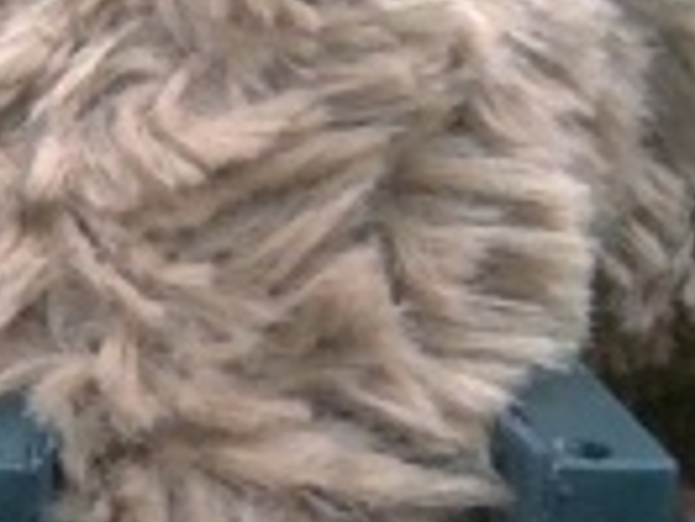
- Roughly how far is point (560, 76) from point (260, 319) in the actual scene? Report lengths in millimeters. Answer in a sentence.
- That's roughly 30 mm.
- Give an estimate of the distance between point (213, 424) and point (65, 313). Report lengths in millimeters. Answer in a sentence.
- That's roughly 14 mm.
- Along the viewing direction, how far away is point (213, 424)? Report lengths in millimeters. Tell me briefly.
- 82 mm.
- What distance separates point (502, 176) from the camera? Report lengths in millimeters. Answer in a sentence.
- It's 88 mm away.
- please estimate depth for point (260, 319)
Report lengths in millimeters. Answer in a sentence.
- I'd estimate 84 mm.
- Work out how far point (65, 313) is from the camera's viewpoint. Report lengths in millimeters. Answer in a sentence.
- Point (65, 313) sits about 84 mm away.
- How far is it from point (371, 34) over to point (502, 176)? Report lengths in millimeters. Tell me briefly.
- ~14 mm
- So how far away from us is point (371, 34) in this picture? Report lengths in millimeters. Tell me briefly.
- Looks like 87 mm.
